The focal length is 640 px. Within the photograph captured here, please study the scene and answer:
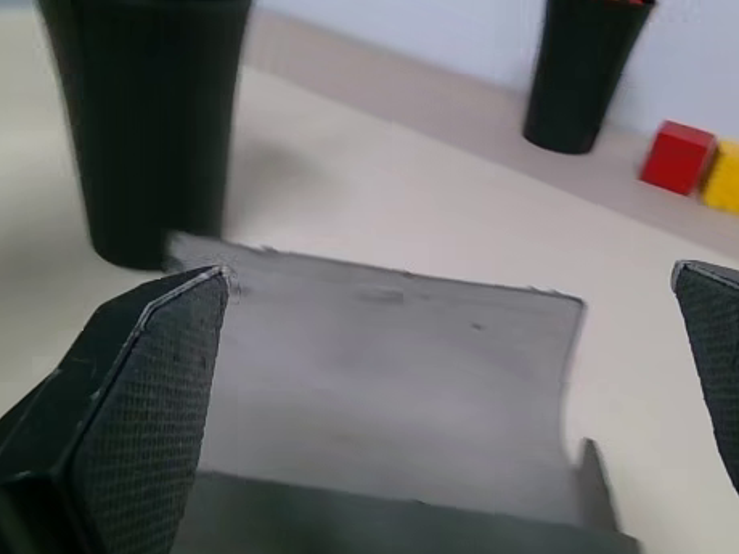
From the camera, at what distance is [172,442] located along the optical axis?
7.9 cm

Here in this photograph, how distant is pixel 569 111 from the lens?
477 millimetres

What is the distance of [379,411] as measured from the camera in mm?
217

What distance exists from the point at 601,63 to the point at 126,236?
1.170 ft

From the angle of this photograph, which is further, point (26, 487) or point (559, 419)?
point (559, 419)

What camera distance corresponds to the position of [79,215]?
31.1cm

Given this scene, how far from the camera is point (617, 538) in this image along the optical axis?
15.5 centimetres

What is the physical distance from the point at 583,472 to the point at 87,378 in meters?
0.17

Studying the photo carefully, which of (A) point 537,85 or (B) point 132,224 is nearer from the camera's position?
(B) point 132,224

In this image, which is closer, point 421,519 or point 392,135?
point 421,519

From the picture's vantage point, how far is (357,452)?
0.665 ft

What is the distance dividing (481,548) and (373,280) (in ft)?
0.33

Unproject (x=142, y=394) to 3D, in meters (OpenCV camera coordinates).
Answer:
(-0.025, 0.013, 0.070)

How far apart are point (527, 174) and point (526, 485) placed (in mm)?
288

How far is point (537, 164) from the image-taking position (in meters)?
0.46

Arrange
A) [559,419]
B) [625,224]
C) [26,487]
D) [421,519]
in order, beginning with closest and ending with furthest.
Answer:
[26,487]
[421,519]
[559,419]
[625,224]

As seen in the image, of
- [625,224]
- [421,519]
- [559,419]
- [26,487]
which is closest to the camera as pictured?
[26,487]

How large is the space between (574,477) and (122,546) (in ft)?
0.54

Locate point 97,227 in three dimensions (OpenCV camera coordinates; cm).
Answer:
(-11.6, -2.1, 27.4)

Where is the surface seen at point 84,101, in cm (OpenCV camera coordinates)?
(-10.7, -6.6, 23.9)

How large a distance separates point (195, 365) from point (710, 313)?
7.3cm

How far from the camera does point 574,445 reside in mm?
211

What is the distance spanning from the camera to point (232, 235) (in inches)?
12.37
